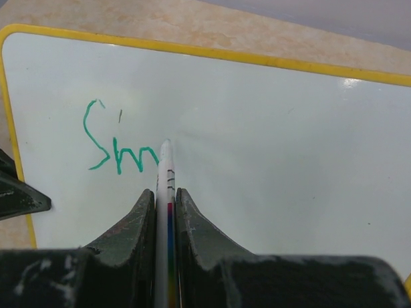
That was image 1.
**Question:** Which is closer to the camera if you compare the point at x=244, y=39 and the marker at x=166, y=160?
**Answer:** That would be the marker at x=166, y=160.

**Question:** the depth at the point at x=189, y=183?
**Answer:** Its depth is about 22.6cm.

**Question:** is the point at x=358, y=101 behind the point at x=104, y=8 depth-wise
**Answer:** No.

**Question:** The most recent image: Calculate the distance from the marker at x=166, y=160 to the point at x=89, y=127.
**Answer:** My estimate is 8.3cm.

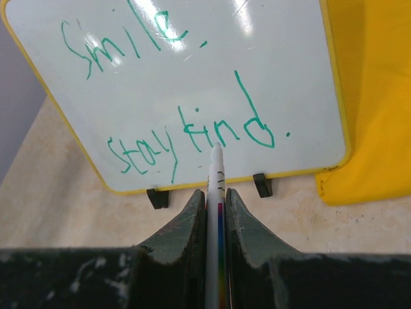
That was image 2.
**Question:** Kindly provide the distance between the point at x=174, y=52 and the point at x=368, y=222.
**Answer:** Approximately 26.4cm.

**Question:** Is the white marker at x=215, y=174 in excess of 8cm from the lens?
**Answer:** Yes.

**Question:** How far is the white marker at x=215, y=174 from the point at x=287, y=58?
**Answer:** About 15.2cm, straight-line.

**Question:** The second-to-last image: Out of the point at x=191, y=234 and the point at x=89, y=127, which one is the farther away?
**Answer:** That's the point at x=89, y=127.

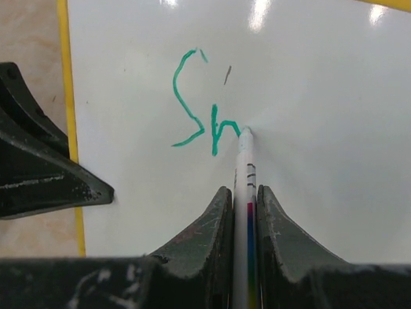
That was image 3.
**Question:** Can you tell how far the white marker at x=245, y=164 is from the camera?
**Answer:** Depth: 16.7cm.

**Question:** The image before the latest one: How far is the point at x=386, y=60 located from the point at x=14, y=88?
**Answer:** ~82.3cm

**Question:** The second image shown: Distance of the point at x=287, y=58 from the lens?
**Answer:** It's about 24.9cm away.

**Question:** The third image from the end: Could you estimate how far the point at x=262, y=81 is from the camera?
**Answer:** The point at x=262, y=81 sits about 19.0cm away.

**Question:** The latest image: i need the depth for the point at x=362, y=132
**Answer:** The depth is 18.2cm.

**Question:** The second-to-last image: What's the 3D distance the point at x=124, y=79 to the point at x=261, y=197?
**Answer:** Approximately 21.0cm.

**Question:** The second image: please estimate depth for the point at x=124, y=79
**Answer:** I'd say 32.5cm.

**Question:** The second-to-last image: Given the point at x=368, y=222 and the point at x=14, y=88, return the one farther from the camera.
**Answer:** Farther: the point at x=14, y=88

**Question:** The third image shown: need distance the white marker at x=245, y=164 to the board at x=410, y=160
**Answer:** The distance is about 9.9cm.

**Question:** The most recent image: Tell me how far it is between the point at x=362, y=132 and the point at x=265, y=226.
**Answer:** I'd say 11.7cm.

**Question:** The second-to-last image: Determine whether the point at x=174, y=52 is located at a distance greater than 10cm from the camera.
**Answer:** Yes.

